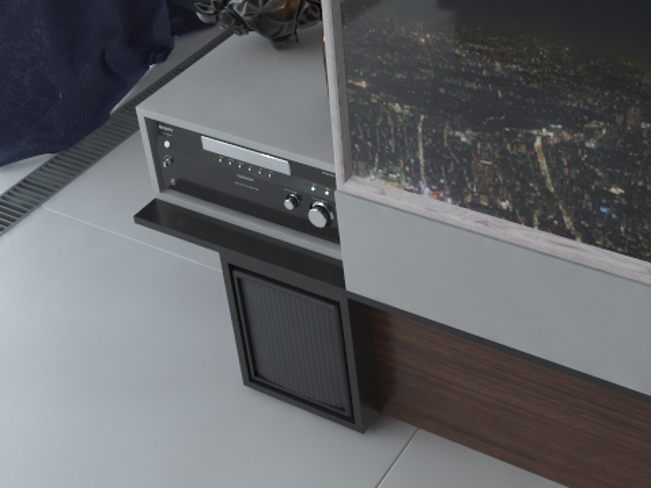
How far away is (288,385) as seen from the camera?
6.96 ft

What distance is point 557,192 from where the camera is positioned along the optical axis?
1.54 m

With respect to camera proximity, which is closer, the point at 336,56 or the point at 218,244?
the point at 336,56

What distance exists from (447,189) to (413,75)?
6.8 inches

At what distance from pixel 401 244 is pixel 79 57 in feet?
4.89

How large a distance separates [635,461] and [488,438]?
10.1 inches

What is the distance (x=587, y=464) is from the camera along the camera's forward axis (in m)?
1.89

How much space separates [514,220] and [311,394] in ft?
2.04

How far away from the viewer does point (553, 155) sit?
4.98 ft

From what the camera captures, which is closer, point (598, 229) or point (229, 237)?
point (598, 229)

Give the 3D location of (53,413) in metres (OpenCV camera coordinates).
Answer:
(-0.47, 0.29, 2.20)

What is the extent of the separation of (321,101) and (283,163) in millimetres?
136

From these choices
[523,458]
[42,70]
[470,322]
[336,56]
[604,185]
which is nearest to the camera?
[604,185]

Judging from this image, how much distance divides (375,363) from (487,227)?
0.48 m

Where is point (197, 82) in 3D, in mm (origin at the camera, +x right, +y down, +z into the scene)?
(-217, -274, 2046)

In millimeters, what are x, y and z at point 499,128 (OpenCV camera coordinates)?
(225, -147, 1542)

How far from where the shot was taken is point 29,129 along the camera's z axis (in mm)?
2835

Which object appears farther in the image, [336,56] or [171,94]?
[171,94]

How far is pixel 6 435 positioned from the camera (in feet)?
7.15

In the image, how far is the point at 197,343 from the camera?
7.54ft

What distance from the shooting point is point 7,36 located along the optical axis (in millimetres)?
2714

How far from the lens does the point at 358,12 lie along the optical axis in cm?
157

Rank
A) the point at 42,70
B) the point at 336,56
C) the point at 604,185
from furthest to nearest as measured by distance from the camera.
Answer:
1. the point at 42,70
2. the point at 336,56
3. the point at 604,185
